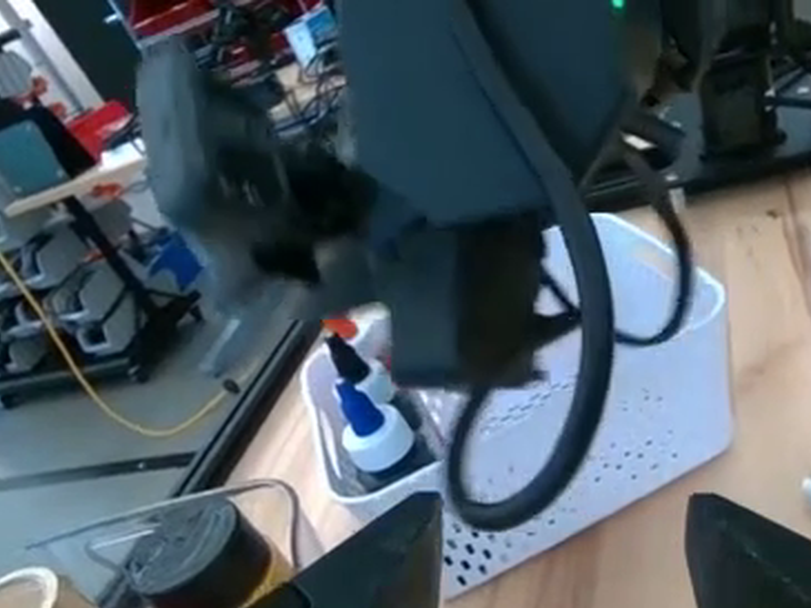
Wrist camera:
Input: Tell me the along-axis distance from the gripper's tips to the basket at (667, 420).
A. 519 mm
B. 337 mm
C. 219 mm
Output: C
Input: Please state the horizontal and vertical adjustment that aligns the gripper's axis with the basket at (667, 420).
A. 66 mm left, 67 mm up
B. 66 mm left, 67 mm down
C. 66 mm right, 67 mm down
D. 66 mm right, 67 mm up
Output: C
